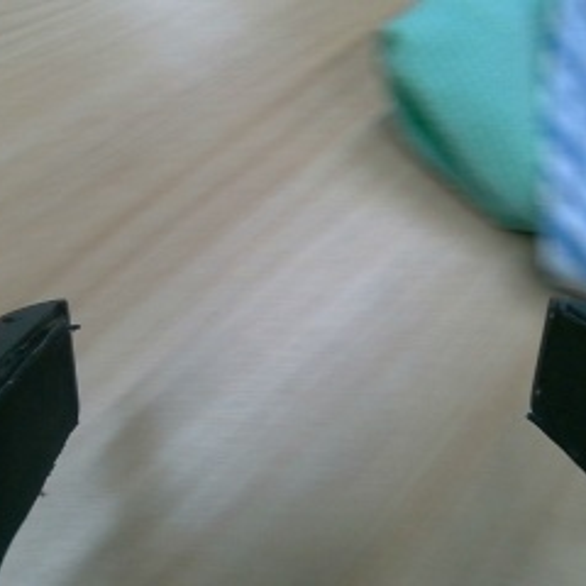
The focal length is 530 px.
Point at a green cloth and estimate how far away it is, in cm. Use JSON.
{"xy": [460, 47], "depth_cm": 15.6}
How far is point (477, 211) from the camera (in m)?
0.15
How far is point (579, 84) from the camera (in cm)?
15.8
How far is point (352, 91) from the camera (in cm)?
16.7
